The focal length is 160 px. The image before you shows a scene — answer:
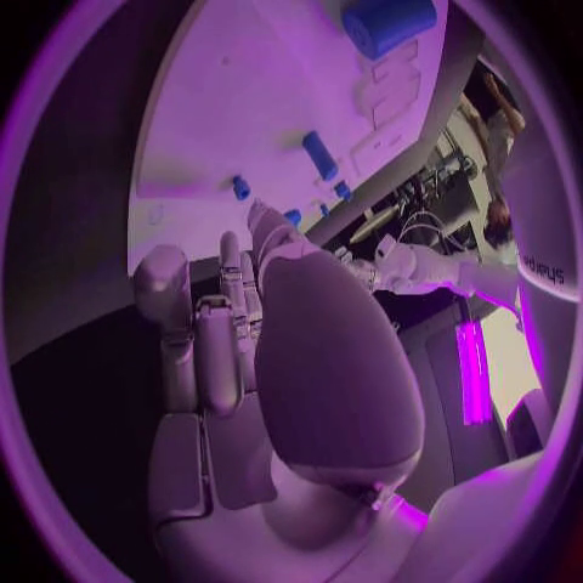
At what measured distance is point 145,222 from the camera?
4.19 inches

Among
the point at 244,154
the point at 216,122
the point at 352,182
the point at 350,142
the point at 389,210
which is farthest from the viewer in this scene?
the point at 389,210

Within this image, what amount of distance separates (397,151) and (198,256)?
41.0 centimetres

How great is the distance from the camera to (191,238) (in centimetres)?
17.2

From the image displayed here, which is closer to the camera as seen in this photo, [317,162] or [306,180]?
[317,162]

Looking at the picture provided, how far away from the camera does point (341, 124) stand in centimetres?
13.5

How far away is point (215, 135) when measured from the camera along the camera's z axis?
88mm

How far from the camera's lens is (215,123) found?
0.080m

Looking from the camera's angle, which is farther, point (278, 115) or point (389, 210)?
point (389, 210)

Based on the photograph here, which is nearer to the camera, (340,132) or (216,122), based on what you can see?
(216,122)

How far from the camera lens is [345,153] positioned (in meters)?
0.187

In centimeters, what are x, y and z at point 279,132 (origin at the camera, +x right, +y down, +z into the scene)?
(-0.6, -11.0, 11.6)

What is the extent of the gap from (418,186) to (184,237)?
932mm

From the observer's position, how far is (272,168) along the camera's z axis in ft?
0.500

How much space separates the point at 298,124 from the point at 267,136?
3.0 centimetres

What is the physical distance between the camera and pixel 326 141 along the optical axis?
0.152 meters

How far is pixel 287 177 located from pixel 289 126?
0.215ft

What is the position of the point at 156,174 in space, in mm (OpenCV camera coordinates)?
(-93, -66, 82)

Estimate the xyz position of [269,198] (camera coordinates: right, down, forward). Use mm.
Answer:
(-23, -96, 199)

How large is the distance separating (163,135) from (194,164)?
0.034 metres

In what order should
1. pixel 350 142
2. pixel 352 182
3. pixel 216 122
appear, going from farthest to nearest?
1. pixel 352 182
2. pixel 350 142
3. pixel 216 122

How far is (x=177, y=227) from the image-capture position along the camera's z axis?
0.142m

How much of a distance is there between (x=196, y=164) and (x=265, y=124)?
0.059m
